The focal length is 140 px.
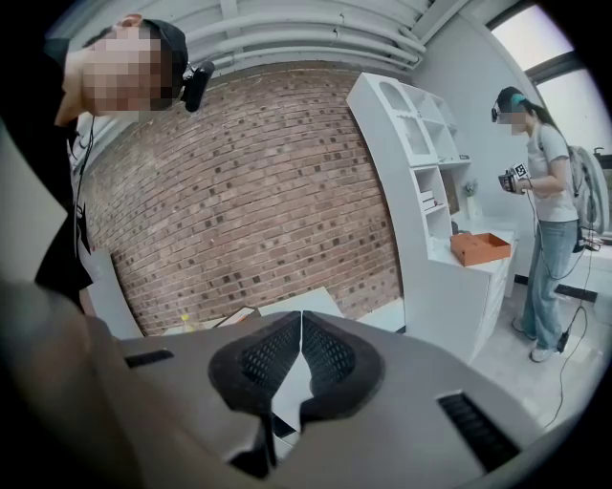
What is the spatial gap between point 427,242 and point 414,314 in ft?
1.975

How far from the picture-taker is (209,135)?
2.364 ft

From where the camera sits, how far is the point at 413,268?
79.9cm

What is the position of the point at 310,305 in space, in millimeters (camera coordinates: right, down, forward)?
(26, 319, 699)

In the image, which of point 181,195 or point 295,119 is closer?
point 181,195

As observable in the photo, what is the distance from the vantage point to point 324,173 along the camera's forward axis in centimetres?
85.6

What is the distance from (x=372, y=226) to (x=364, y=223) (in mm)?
64

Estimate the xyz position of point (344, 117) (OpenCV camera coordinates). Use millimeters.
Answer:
(291, -921, 851)

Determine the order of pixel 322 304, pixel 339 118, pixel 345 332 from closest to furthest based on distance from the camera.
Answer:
pixel 345 332 < pixel 322 304 < pixel 339 118

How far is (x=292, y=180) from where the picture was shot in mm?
828

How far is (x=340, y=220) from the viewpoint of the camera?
0.893 m

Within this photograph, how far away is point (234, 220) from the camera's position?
0.794 meters

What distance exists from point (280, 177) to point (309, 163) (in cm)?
20.1

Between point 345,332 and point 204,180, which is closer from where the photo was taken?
point 345,332

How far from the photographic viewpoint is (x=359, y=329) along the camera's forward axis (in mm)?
76

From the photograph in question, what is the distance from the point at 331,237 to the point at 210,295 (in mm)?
857

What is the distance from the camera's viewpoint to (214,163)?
747mm

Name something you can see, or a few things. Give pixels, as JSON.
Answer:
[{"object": "person", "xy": [545, 190]}]
